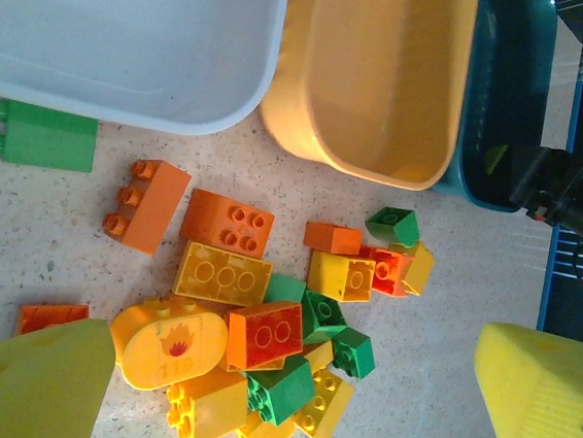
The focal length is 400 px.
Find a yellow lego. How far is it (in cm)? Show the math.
Position in the image: (341, 277)
Endpoints: (310, 272), (370, 283)
Size in pixels = √((370 − 310)² + (283 − 272)²) = 61 px
Actual size ≈ 4.7 cm
Depth = focal length × actual size / size in pixels = 400 × 4.7 / 61 = 30.8 cm
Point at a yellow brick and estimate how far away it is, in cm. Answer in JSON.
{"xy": [318, 418], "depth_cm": 30.3}
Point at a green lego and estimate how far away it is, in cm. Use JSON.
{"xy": [43, 137], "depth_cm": 18.9}
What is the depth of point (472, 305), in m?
0.503
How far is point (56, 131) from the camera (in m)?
0.192
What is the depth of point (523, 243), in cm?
58.5
